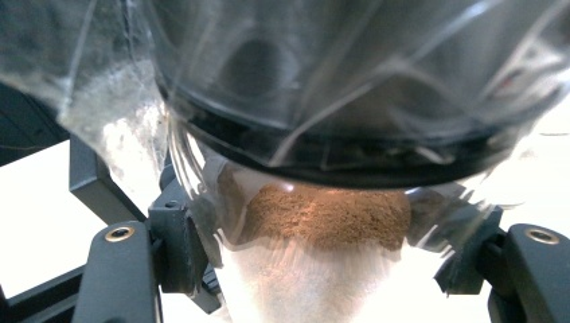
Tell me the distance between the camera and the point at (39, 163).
36.5 cm
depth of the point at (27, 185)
34.2 cm
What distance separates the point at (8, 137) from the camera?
132.2 cm
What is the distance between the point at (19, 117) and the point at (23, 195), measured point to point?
138.3 cm
